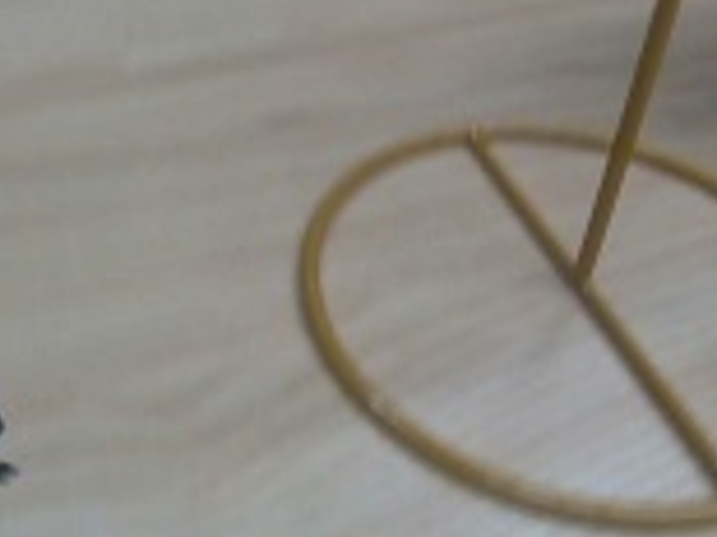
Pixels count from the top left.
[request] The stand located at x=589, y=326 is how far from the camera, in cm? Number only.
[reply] 28.1
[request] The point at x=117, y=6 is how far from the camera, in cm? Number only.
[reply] 39.1
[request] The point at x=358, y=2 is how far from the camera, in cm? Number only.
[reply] 41.3
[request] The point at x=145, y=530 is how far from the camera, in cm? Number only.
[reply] 22.1
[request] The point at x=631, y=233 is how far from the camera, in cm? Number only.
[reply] 31.5
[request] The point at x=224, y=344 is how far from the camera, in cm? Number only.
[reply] 26.3
